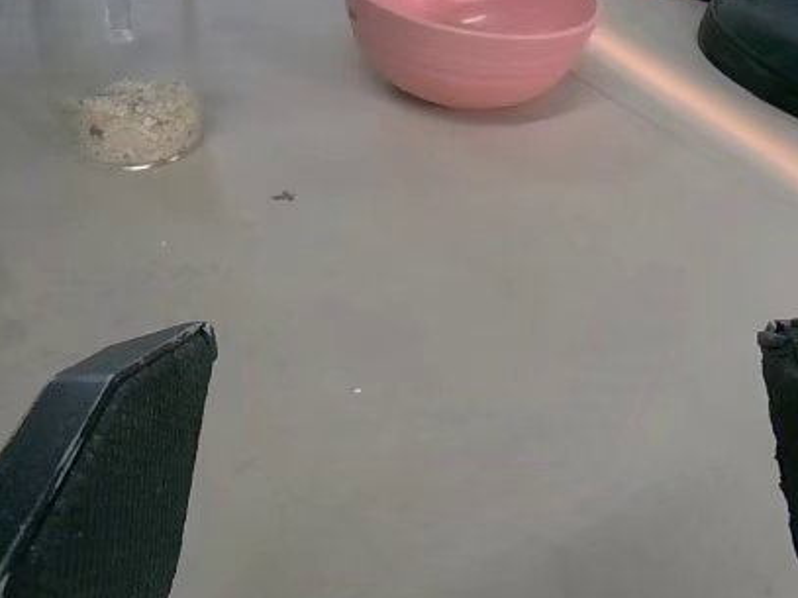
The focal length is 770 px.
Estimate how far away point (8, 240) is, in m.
0.290
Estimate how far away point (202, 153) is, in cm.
34.9
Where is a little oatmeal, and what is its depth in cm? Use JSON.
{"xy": [138, 124], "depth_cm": 33.1}
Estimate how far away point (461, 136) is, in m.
0.387
